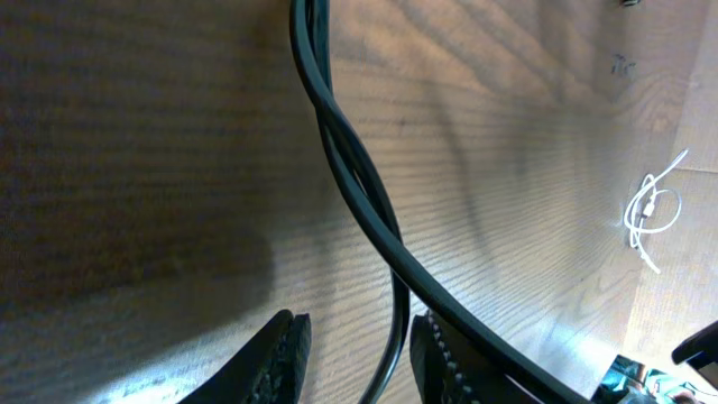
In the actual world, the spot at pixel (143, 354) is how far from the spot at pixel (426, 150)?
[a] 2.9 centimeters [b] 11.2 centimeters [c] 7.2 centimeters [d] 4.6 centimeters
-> b
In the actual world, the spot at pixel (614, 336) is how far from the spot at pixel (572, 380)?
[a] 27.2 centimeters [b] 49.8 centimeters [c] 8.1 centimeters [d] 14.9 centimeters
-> a
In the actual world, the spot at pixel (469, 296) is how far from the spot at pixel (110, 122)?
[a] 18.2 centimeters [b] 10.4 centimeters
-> a
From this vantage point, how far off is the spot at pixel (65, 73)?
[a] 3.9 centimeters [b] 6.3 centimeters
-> b
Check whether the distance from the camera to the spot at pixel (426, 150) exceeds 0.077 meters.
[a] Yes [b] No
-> a
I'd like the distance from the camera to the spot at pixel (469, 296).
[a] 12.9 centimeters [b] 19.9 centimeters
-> b
